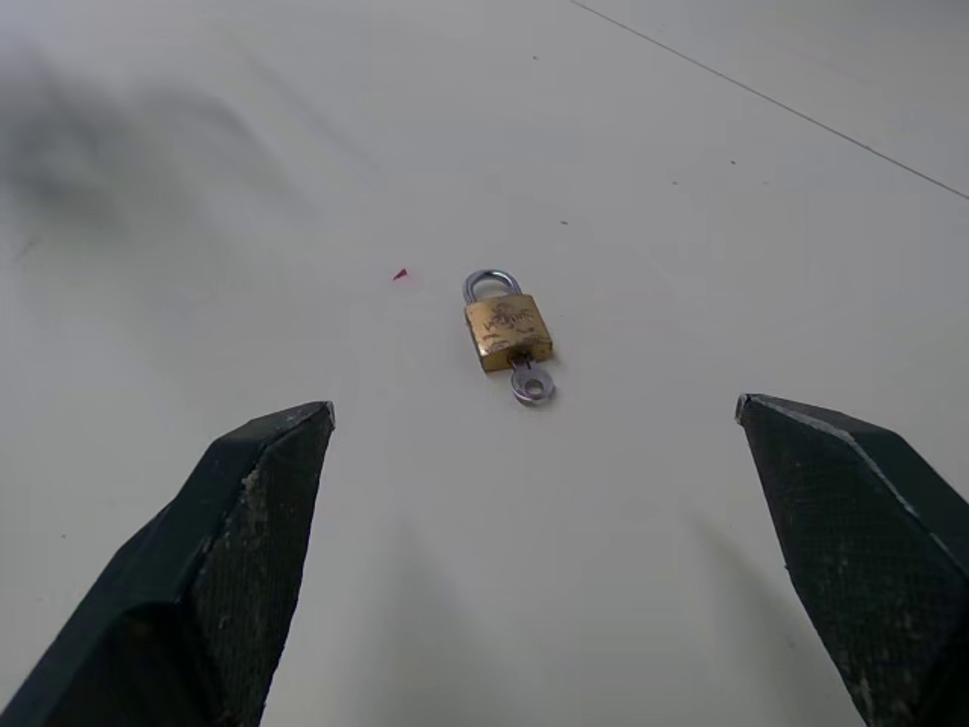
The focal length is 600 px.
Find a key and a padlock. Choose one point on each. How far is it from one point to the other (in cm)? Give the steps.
Key: at (532, 383), depth ≈ 18.9 cm
Padlock: at (507, 329), depth ≈ 19.2 cm
Gap across the image ≈ 1.9 cm
Depth gap = 19.2 − 18.9 = 0.3 cm
Straight-line distance = √(gap across the image² + depth gap²) = √(1.9² + 0.3²) = 1.9 cm
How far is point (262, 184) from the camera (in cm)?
25.9
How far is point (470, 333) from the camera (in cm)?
20.3
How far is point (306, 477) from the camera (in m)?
0.090
